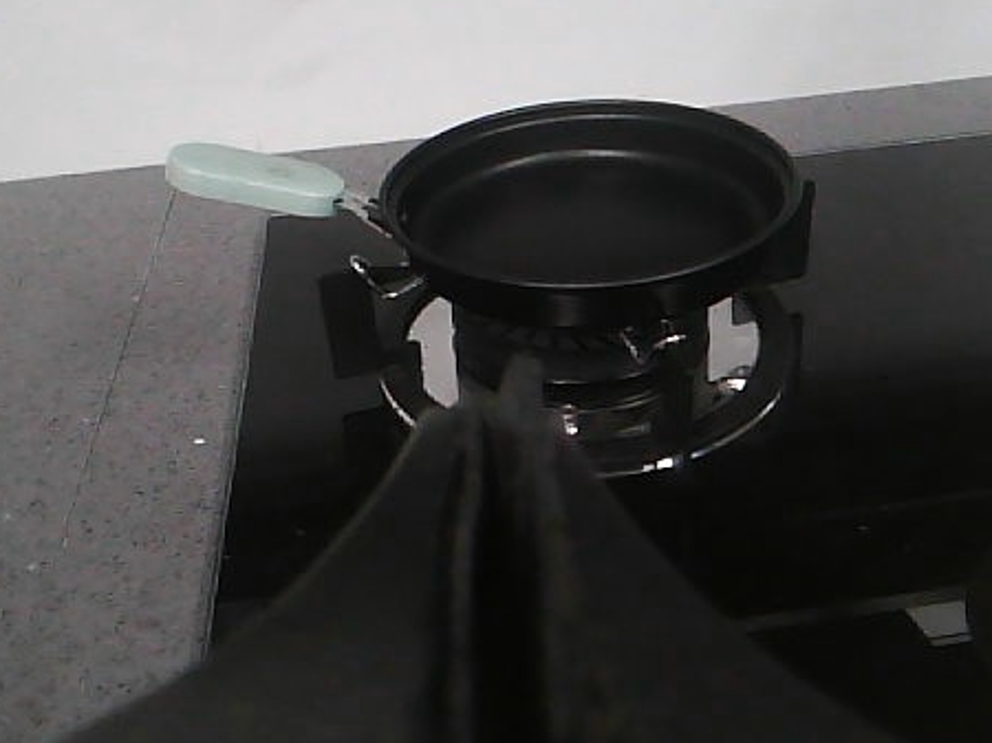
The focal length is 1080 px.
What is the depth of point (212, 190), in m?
0.39
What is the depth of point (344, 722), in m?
0.06
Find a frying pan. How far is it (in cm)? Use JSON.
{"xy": [576, 212], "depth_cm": 46.6}
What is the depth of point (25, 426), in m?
0.46
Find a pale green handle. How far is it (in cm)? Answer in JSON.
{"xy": [214, 170], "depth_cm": 39.2}
